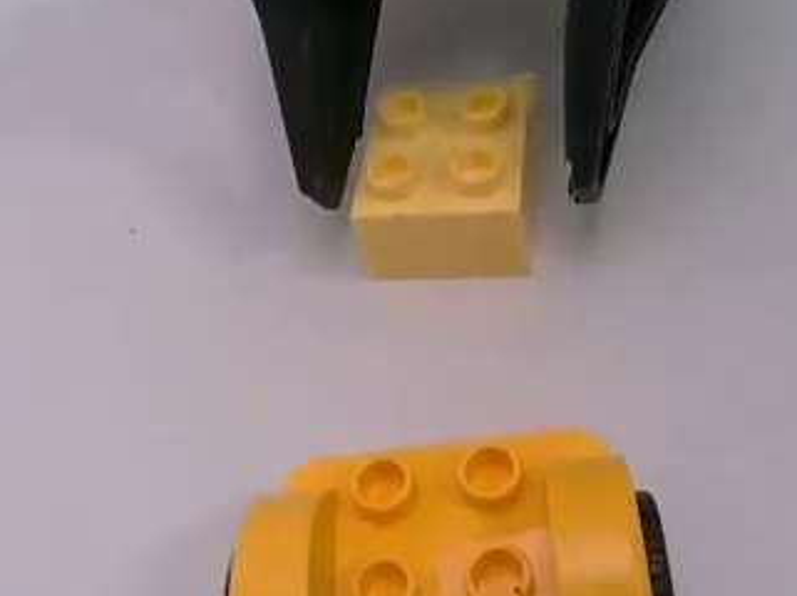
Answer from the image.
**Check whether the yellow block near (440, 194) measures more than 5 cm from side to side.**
no

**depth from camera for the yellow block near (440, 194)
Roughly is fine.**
The yellow block near (440, 194) sits about 0.18 m away.

